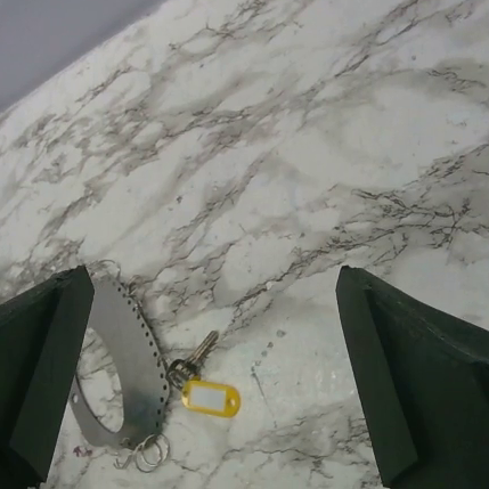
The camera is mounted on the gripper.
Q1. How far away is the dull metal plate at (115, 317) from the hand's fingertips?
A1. about 28.9 centimeters

